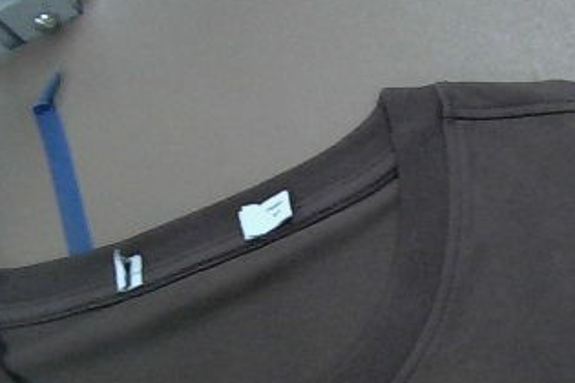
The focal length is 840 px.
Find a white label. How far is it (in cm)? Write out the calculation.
Location: (263, 217)
Edge pixels: (241, 225), (288, 206)
Span in the image = √((288 - 241)² + (225 - 206)²) = 51 px
Real span ≈ 1.8 cm
Depth = focal length × real span / span in the image = 840 × 1.8 / 51 = 29.6 cm
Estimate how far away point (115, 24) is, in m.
0.34
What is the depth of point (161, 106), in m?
0.33
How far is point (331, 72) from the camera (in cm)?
30.9
